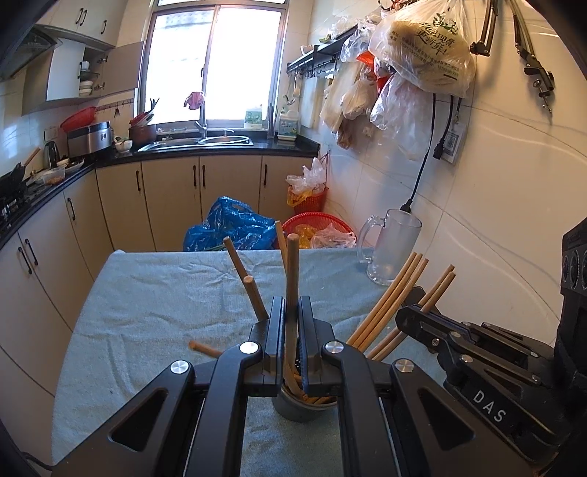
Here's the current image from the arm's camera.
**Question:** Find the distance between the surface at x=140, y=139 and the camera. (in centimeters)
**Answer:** 119.0cm

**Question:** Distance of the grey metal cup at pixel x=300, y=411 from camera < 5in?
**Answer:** no

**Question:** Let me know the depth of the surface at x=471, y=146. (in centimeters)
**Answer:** 37.8cm

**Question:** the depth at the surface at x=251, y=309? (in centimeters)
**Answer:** 36.3cm

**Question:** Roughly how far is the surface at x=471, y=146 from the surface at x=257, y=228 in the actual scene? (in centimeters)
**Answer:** 64.5cm

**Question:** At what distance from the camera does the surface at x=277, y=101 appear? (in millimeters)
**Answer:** 1482mm

